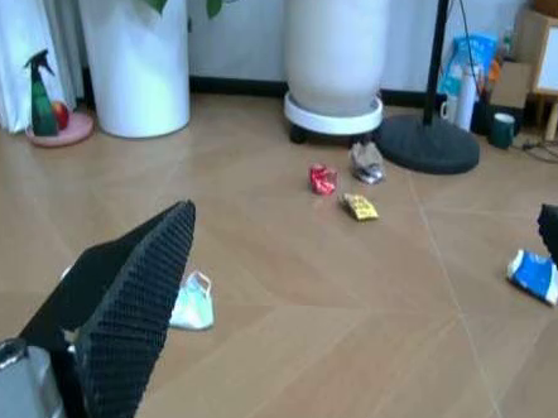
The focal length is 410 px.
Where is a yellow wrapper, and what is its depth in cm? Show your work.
Location: (356, 203)
Opposite edges: (345, 193), (371, 219)
Size in the image = √((371 − 345)² + (219 − 193)²) = 37 px
Actual size ≈ 10.8 cm
Depth = focal length × actual size ÷ size in the image = 410 × 10.8 ÷ 37 = 119.7 cm
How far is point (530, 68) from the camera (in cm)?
168.7
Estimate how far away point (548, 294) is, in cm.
94.6
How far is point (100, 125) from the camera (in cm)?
156.2
